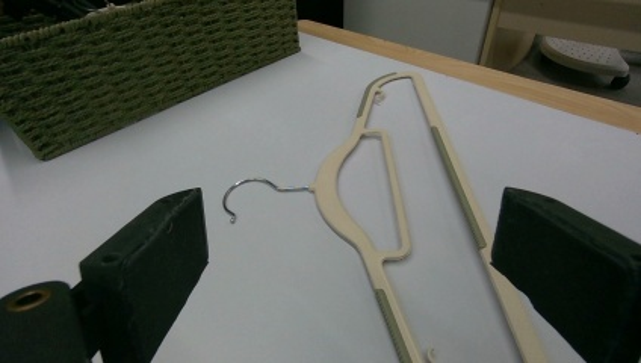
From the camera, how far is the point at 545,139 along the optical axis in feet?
1.032

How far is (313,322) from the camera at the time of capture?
20.5 centimetres

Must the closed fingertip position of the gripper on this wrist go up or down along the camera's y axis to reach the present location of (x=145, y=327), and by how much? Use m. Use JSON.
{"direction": "down", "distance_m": 0.023}

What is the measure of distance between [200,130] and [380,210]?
231 millimetres

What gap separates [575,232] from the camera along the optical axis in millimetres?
70

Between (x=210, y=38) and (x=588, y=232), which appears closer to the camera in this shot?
(x=588, y=232)

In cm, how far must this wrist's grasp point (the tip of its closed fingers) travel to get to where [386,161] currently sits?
20.7

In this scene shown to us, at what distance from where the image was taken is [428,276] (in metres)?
0.222

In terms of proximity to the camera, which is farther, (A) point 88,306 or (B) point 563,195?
(B) point 563,195

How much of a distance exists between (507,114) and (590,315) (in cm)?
33.4

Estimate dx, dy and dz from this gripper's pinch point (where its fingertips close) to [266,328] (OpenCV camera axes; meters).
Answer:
(-0.042, 0.086, 0.092)

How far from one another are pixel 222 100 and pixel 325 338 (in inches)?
12.94

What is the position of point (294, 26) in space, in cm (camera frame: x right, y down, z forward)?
(-3.9, -23.2, 49.1)

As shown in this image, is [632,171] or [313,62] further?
[313,62]

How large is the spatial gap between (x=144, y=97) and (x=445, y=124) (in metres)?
0.350

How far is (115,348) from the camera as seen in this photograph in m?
0.064

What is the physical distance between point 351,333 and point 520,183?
0.628 feet

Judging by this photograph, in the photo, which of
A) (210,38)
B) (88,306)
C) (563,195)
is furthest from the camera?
(210,38)

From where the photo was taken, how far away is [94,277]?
0.197 ft

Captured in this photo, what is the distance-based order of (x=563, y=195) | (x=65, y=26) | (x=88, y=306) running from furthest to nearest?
(x=65, y=26) → (x=563, y=195) → (x=88, y=306)

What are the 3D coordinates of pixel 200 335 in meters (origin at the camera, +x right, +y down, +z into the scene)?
(-0.075, 0.096, 0.205)

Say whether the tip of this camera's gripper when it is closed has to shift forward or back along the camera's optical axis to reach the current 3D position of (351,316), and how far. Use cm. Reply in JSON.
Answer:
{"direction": "forward", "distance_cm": 9.3}

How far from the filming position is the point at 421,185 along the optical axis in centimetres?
28.5

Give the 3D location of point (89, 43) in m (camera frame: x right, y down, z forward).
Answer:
(-0.237, -0.143, 0.336)

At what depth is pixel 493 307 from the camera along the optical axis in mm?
202

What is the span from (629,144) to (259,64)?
437 mm

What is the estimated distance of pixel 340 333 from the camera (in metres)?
0.199
